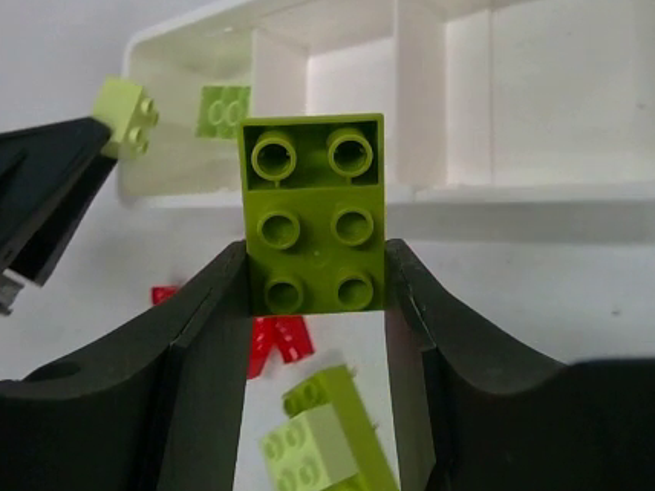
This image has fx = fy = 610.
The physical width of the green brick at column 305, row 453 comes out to 0.037 m.
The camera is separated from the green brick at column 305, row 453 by 0.256 m.
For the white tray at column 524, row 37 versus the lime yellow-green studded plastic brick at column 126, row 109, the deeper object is the lime yellow-green studded plastic brick.
